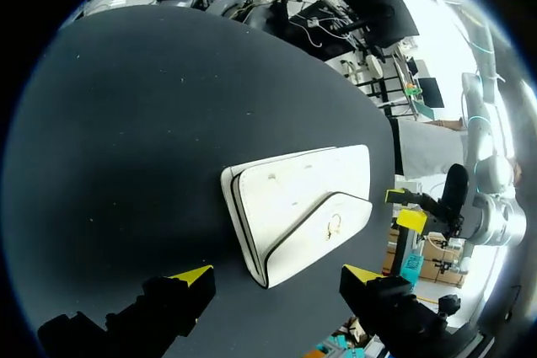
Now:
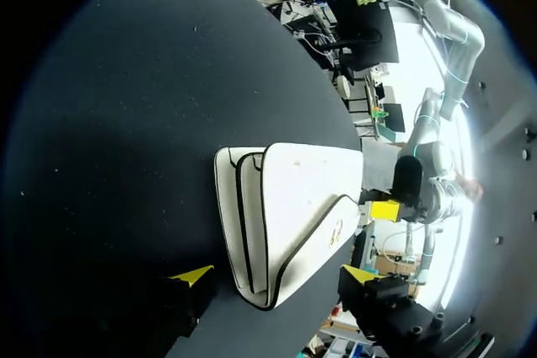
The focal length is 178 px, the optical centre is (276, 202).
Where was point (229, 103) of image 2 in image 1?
[226, 128]
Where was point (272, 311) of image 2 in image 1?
[290, 293]
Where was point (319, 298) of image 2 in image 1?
hidden
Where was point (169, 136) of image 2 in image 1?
[184, 166]
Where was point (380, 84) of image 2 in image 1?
[411, 59]
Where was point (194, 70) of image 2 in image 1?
[191, 112]
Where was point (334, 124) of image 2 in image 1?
[350, 114]
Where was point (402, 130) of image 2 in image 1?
[440, 105]
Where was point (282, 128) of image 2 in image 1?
[283, 134]
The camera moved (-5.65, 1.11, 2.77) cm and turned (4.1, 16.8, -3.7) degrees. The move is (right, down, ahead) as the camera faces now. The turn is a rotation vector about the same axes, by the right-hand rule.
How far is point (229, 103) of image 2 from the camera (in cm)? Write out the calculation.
In image 1: (226, 128)
Lens distortion: too large to triangulate
Depth by eye ≈ 12.6 cm
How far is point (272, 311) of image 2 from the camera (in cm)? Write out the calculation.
In image 1: (290, 293)
Lens distortion: too large to triangulate
Depth by eye ≈ 21.5 cm
